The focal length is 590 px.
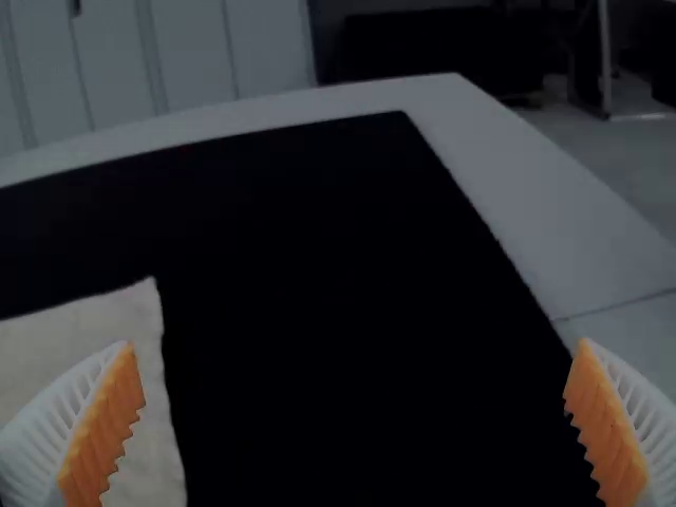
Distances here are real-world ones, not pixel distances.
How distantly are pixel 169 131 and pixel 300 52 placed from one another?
2.572m

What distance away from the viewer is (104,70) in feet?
10.398

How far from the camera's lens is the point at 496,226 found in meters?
0.563

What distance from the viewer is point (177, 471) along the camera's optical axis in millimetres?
321

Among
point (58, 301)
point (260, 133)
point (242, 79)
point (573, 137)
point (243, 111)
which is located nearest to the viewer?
point (58, 301)

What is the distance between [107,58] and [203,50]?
628mm

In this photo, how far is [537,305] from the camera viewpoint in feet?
1.423

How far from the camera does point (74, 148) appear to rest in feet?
3.190

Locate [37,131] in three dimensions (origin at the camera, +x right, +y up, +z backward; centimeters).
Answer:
(-205.5, 88.6, -328.1)

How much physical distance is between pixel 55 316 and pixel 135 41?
3146 millimetres

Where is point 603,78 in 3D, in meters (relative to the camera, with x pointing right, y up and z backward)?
(1.489, 1.073, -2.906)

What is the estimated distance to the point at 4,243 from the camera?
24.78 inches

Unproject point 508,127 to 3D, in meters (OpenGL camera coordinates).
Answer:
(0.241, 0.203, -0.817)

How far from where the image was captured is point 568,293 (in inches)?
17.95

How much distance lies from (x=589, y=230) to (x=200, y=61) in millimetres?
3171

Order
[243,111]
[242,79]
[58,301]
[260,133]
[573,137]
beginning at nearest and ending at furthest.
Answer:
[58,301] → [260,133] → [243,111] → [573,137] → [242,79]

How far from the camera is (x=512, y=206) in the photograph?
0.597m

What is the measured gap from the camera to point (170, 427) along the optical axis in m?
0.354

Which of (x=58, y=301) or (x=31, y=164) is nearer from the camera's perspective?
(x=58, y=301)

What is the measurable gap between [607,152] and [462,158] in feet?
7.489

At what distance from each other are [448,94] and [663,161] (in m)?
2.113

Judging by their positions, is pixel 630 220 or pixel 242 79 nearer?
pixel 630 220

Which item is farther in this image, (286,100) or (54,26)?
(54,26)
